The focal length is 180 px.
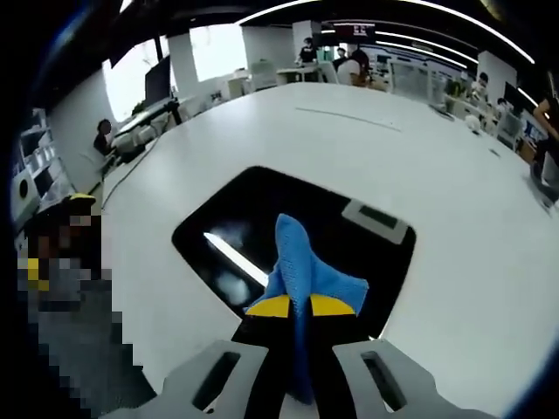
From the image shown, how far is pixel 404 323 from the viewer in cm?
10.5

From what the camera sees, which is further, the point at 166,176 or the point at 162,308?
the point at 166,176

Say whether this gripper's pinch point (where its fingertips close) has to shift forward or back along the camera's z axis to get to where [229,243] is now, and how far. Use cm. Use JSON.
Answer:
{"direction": "forward", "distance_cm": 4.3}

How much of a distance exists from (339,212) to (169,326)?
0.657ft

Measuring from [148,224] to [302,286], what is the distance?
0.24 m

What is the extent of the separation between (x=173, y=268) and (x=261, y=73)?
3.92 meters

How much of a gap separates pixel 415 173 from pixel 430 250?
140 mm

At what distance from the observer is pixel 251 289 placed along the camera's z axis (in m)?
0.14

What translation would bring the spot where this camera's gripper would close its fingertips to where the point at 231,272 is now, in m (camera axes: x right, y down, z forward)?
(-0.062, -0.004, 0.021)

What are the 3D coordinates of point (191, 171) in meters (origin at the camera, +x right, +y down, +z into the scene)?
(-0.176, -0.076, 0.290)

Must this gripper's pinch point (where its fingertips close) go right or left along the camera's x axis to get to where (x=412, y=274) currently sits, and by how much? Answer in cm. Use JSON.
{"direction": "right", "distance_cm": 9.7}

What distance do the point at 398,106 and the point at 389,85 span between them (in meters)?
1.21

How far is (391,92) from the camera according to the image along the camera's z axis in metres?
1.28

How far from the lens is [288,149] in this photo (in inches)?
11.67

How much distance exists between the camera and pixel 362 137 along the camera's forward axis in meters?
0.32

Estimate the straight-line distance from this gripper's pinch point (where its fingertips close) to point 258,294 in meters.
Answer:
0.04

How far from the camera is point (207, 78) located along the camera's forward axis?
360.5 cm

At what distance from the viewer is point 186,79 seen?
3.28 m

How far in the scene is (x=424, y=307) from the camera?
0.358 feet

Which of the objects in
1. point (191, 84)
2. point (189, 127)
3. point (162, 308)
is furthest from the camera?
point (191, 84)

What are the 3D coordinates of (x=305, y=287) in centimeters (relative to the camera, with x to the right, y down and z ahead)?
(0.9, 4.5, 10.6)

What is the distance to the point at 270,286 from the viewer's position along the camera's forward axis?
0.12m

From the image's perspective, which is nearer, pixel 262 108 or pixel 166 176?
pixel 166 176

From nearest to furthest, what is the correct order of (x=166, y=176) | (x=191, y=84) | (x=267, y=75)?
(x=166, y=176) → (x=267, y=75) → (x=191, y=84)

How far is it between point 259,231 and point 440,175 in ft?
0.94

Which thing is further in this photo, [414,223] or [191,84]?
[191,84]

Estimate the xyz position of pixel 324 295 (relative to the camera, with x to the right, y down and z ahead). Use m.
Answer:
(0.020, 0.049, 0.103)
